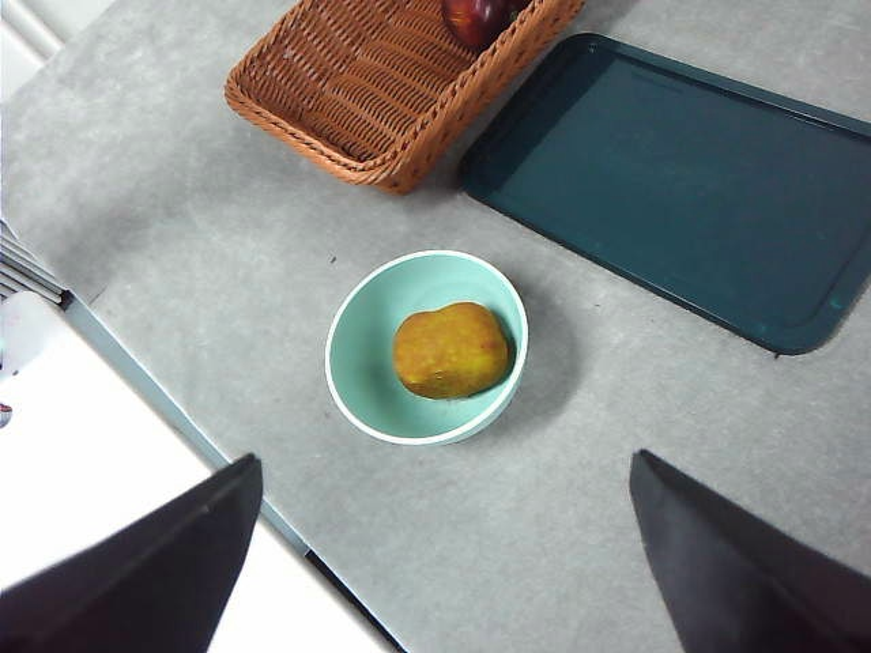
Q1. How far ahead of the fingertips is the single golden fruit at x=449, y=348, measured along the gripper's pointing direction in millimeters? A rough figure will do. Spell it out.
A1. two hundred seventeen millimetres

